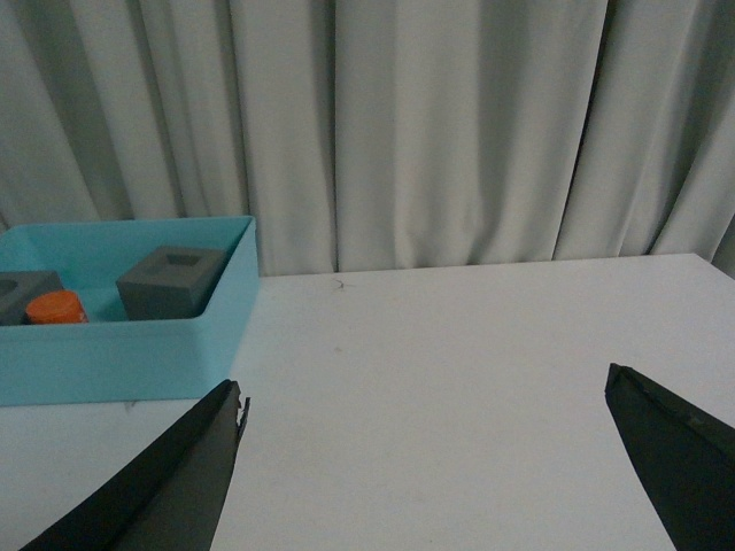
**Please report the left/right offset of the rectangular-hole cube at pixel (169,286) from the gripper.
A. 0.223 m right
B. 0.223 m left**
B

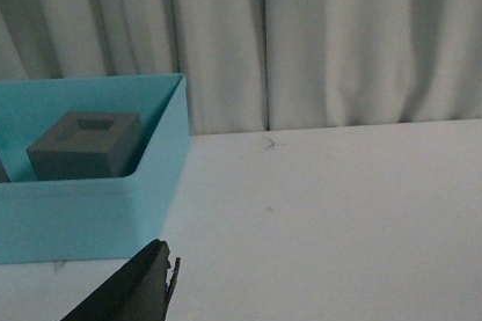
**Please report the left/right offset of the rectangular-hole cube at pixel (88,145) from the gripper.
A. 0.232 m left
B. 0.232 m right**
A

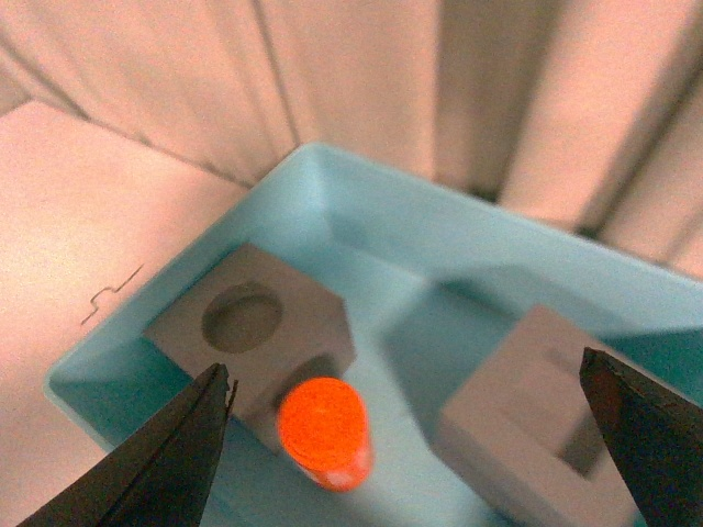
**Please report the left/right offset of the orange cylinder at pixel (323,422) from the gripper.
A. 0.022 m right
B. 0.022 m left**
B

